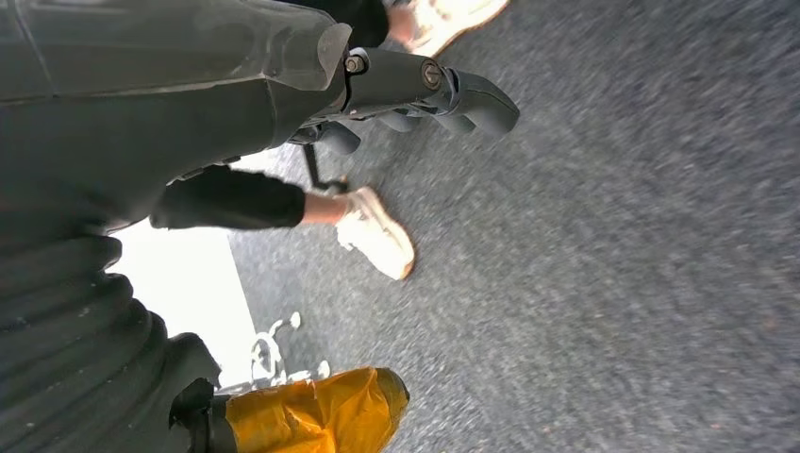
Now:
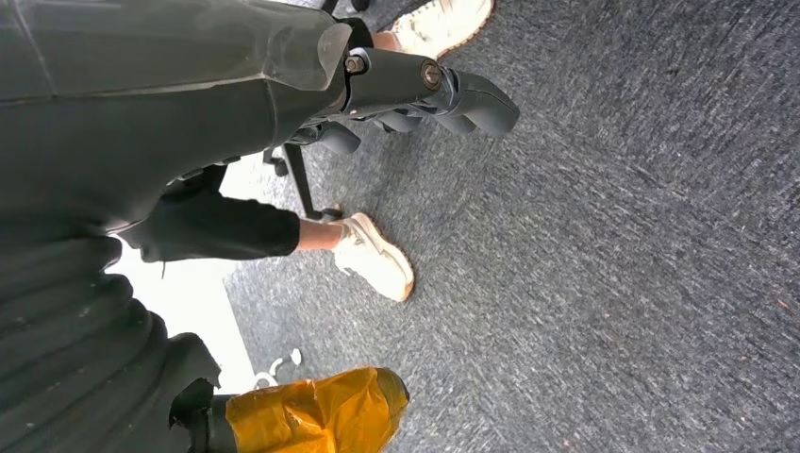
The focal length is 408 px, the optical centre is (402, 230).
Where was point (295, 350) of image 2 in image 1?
[295, 314]
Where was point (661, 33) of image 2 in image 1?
[688, 37]
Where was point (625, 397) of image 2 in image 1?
[607, 394]
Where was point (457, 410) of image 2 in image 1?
[446, 387]
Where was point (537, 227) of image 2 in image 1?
[539, 222]
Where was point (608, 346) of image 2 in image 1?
[597, 345]
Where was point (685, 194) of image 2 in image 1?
[689, 207]
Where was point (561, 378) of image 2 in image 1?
[548, 370]
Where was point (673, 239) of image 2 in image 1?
[672, 249]
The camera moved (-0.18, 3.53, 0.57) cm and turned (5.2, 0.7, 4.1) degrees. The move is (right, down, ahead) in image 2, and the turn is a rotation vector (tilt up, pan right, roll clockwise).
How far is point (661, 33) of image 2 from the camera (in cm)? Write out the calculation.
Same point in image 1: (688, 37)
Lens distortion: small
Without the rotation = (688, 37) rotated by (-5.2, -0.7, -4.1) degrees = (657, 63)
Disparity in y = 63 - 33 = 30 px
Pixels from centre = 63 - 230 = -167 px
Depth = (focal length * move down - pixels from centre * move ahead) / disparity = (408 * 3.53 - (-167) * 0.57) / 30 = (1440.24 - (-95.19)) / 30 = 1535.43 / 30 = 51.2 cm
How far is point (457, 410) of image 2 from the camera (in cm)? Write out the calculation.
Same point in image 1: (446, 387)
Lens distortion: small
Without the rotation = (446, 387) rotated by (-5.2, -0.7, -4.1) degrees = (456, 427)
Disparity in y = 427 - 410 = 17 px
Pixels from centre = 427 - 230 = 197 px
Depth = (focal length * move down - pixels from centre * move ahead) / disparity = (408 * 3.53 - 197 * 0.57) / 17 = (1440.24 - 112.29) / 17 = 1327.95 / 17 = 78.1 cm
